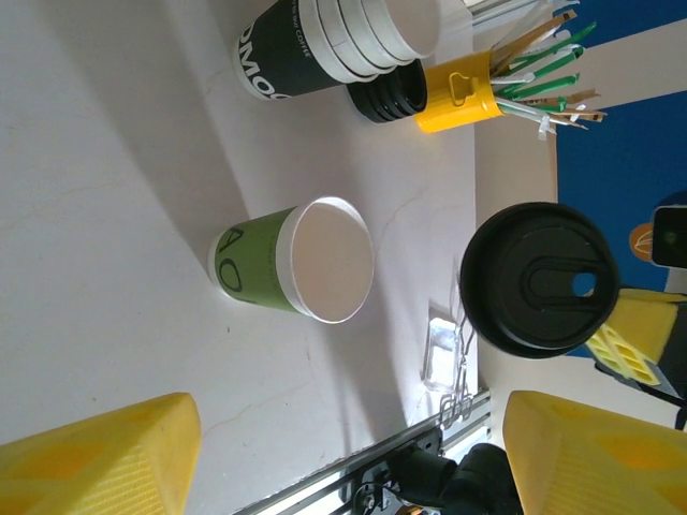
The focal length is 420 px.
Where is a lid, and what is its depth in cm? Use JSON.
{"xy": [526, 258], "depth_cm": 22.3}
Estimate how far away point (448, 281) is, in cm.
66.8
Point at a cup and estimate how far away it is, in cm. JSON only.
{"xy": [298, 260], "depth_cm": 26.4}
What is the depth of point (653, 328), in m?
0.229
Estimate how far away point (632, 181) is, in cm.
67.0
